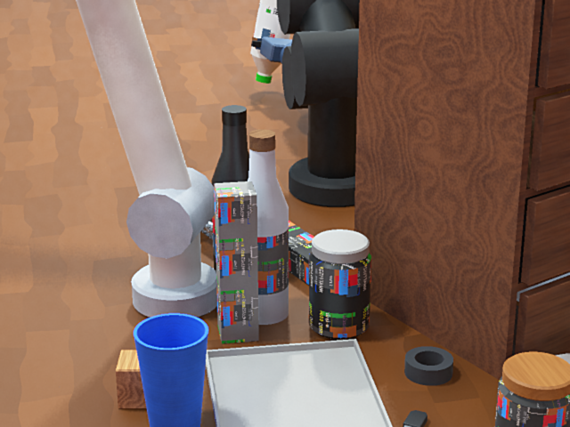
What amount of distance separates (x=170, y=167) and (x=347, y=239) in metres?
0.222

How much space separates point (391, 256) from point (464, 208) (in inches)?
6.12

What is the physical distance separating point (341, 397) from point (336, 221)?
1.549 feet

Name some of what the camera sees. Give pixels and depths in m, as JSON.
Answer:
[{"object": "box", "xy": [237, 261], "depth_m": 1.333}, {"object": "cup", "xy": [172, 368], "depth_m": 1.151}]

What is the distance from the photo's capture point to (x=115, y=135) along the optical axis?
6.682 feet

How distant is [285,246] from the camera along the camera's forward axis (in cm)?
139.1

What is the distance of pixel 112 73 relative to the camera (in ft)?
4.382

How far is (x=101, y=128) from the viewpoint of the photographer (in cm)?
207.1

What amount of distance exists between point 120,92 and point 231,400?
370 millimetres

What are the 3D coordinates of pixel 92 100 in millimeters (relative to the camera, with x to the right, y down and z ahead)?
(-361, -211, 2215)

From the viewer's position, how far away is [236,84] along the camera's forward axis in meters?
2.313

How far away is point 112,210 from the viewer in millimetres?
1736

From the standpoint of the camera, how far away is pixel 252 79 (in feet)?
7.678

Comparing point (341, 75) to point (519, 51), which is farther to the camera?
point (341, 75)

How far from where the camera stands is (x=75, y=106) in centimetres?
218.6

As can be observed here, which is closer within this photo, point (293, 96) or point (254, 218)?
point (254, 218)

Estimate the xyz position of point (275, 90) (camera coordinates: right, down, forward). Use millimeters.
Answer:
(-18, -237, 2275)

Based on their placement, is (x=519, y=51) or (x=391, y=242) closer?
(x=519, y=51)
